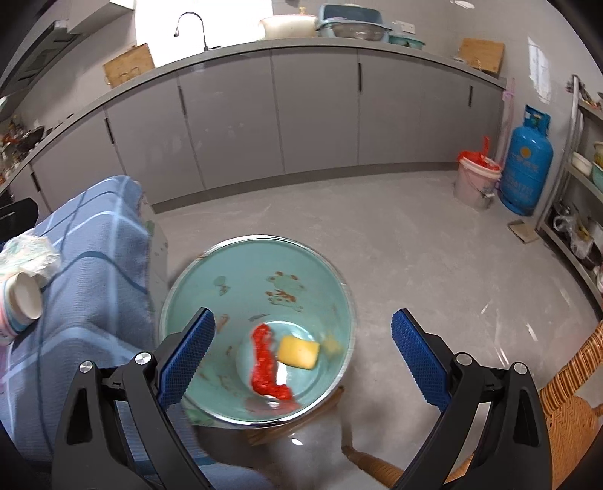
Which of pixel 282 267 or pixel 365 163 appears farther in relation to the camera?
pixel 365 163

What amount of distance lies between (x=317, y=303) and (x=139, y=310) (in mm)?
239

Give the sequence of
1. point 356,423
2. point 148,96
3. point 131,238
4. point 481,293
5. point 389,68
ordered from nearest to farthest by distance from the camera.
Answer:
point 131,238 < point 356,423 < point 481,293 < point 148,96 < point 389,68

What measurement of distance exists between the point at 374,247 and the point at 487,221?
2.297 ft

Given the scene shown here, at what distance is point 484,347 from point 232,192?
1.297 m

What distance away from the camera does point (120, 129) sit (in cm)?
76.2

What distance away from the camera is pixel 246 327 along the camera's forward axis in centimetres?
40.4

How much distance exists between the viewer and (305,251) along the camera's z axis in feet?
0.901

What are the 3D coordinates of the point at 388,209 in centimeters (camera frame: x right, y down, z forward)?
(40.2, -18.1, 101.8)

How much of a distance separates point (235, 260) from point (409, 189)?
1.123m

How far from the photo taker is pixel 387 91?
913 mm

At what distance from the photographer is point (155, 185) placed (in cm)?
102.1

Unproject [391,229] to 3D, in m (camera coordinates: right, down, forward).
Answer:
(0.372, -0.078, 0.916)

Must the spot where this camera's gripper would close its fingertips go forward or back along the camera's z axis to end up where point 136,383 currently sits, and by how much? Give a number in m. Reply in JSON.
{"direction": "back", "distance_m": 0.080}

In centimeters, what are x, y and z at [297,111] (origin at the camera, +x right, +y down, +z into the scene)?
(-1.9, -62.8, 94.3)

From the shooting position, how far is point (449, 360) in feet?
0.213

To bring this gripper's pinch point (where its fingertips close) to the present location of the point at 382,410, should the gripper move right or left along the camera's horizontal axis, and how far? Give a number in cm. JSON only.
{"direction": "right", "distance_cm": 19.9}

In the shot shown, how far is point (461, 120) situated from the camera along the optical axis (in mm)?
1046

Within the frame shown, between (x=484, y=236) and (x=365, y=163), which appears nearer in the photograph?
(x=484, y=236)

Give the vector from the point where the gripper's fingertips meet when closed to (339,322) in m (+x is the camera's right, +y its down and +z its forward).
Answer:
(0.043, 0.052, 0.137)

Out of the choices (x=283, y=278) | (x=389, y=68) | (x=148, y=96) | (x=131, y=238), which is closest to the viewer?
(x=131, y=238)

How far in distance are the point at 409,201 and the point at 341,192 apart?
0.349 metres

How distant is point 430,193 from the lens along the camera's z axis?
1108mm

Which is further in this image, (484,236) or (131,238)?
(484,236)

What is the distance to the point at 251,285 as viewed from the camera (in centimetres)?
34.8

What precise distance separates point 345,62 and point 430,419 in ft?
4.425

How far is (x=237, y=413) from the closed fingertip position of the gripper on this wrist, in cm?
16.3
